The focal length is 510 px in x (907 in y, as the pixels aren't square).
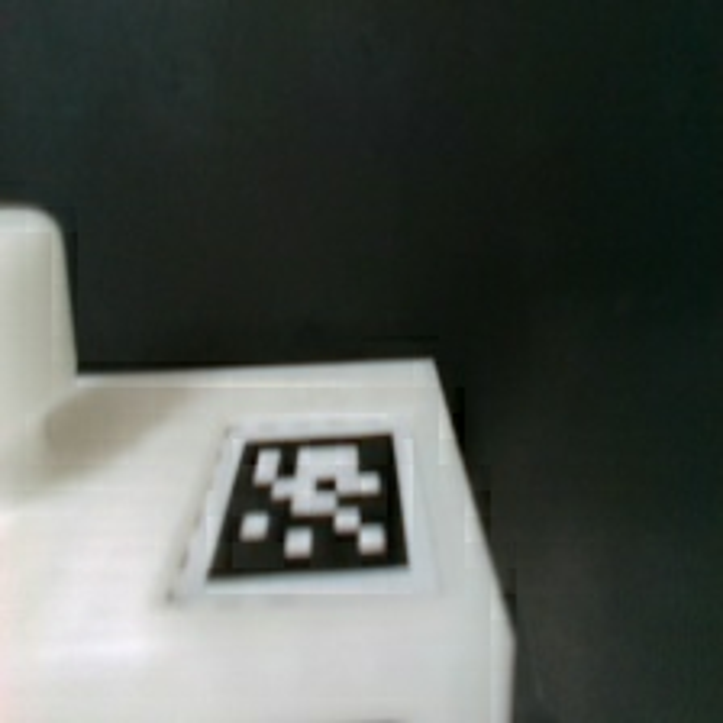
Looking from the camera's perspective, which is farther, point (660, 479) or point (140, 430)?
point (660, 479)

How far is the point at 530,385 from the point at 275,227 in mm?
49

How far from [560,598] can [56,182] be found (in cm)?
10.2

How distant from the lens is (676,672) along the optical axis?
106mm

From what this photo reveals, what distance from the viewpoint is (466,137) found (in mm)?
88

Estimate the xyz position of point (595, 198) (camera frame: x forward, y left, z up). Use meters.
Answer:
(0.090, -0.040, 0.016)

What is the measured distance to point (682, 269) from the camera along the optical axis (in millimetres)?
93

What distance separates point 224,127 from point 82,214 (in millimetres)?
26

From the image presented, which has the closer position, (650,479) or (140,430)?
(140,430)

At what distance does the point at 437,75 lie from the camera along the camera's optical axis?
8.6 centimetres

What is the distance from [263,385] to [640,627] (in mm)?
80

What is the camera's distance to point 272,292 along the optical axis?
0.297 feet

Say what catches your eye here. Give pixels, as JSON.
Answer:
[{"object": "pale rounded knob", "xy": [27, 292]}]

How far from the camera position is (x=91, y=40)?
3.28 inches

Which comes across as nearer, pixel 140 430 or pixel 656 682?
pixel 140 430

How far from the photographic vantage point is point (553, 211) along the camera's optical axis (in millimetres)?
90

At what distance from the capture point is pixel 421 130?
0.287 feet

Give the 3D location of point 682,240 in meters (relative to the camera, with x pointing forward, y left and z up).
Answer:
(0.092, -0.057, 0.012)
